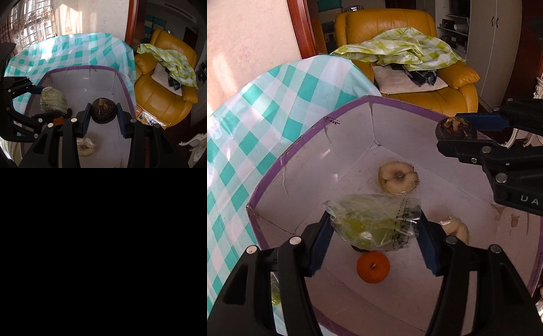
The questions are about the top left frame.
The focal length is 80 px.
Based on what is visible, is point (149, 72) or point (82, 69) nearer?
point (82, 69)

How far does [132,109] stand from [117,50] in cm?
24.2

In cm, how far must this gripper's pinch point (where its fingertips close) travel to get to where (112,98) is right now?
17.1

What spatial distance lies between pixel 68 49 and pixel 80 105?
1.489 feet

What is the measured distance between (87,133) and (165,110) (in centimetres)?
72.3

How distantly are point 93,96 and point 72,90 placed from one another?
3.54 inches

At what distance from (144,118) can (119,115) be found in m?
0.824

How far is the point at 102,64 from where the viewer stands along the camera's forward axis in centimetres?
37.4

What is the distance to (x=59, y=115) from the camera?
12.1 centimetres

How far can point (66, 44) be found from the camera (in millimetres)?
499

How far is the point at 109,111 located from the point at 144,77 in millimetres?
728

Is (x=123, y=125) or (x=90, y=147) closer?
(x=123, y=125)

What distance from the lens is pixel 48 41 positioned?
45.7 cm

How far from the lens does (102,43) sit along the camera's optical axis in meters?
0.452

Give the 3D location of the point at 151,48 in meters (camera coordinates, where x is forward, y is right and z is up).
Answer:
(0.710, 0.529, 0.426)

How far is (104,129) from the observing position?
22.0 cm

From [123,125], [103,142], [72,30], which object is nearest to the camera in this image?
[123,125]

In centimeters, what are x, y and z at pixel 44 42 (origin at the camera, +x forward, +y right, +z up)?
(44.9, -50.5, 36.8)

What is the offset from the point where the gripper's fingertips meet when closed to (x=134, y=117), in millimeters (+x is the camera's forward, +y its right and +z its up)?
(8, 57, -25)

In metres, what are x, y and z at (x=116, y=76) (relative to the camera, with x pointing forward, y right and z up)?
(0.247, 0.038, 0.030)

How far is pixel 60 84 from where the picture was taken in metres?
0.275

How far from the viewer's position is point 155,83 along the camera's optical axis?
0.667 m

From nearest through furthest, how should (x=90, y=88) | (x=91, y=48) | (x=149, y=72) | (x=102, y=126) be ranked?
(x=102, y=126)
(x=90, y=88)
(x=91, y=48)
(x=149, y=72)

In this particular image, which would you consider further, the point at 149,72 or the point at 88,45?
the point at 149,72

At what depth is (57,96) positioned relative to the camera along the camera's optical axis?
14.1 cm

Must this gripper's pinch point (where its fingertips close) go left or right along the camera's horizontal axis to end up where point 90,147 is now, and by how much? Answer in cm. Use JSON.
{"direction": "left", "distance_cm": 3.6}

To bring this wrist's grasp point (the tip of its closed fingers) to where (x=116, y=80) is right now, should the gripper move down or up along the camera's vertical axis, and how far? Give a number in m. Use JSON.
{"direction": "up", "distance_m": 0.054}
